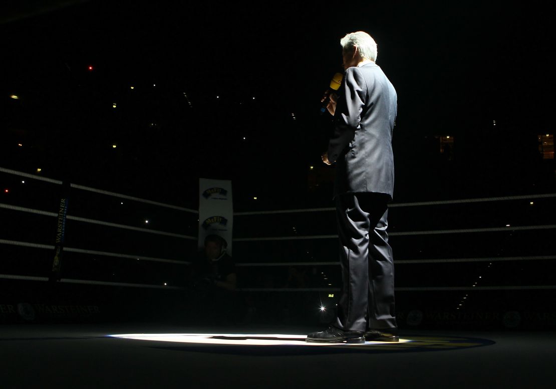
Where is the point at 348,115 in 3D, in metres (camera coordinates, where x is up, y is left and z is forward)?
(0.36, -0.32, 2.50)

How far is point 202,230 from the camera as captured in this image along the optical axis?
5129 millimetres

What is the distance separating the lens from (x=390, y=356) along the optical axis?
5.62ft

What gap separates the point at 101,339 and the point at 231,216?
295cm

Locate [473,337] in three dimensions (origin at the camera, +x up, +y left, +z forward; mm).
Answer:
(-774, -1059, 2957)

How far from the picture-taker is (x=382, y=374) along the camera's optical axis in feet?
4.30

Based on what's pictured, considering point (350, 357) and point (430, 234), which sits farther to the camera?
point (430, 234)

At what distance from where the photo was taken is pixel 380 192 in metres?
2.51

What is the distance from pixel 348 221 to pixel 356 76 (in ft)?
2.23

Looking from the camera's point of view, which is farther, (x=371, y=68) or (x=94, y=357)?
(x=371, y=68)

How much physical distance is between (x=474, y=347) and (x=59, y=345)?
1.59 metres

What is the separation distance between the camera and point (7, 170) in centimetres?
393

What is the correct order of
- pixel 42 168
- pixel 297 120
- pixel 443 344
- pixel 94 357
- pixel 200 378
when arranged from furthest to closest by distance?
pixel 297 120 → pixel 42 168 → pixel 443 344 → pixel 94 357 → pixel 200 378

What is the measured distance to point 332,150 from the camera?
2.51m

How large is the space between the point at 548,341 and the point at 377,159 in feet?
4.08

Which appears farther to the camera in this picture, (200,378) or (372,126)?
(372,126)

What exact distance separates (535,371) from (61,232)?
359 cm

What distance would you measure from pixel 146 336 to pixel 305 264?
2503 mm

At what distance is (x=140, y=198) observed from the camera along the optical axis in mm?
4996

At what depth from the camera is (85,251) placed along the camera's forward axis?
4.43m

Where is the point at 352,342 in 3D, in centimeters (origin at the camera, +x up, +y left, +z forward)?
(-63, -32, 234)

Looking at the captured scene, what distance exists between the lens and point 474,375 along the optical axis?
1311 millimetres

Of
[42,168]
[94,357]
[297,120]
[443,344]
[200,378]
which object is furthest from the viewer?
[297,120]
